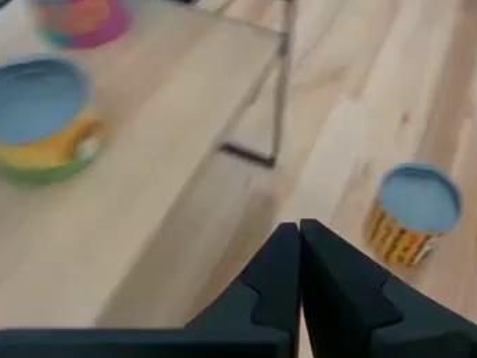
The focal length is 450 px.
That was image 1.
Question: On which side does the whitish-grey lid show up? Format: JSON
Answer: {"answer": "right"}

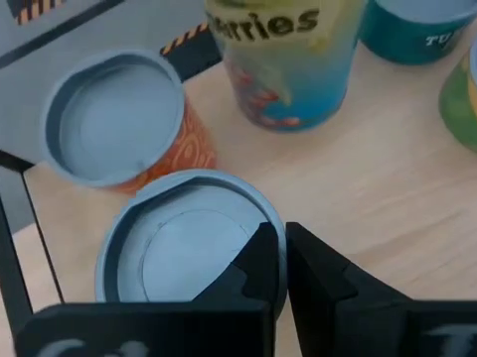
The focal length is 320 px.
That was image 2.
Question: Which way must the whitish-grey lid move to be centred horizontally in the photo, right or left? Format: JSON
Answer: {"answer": "right"}

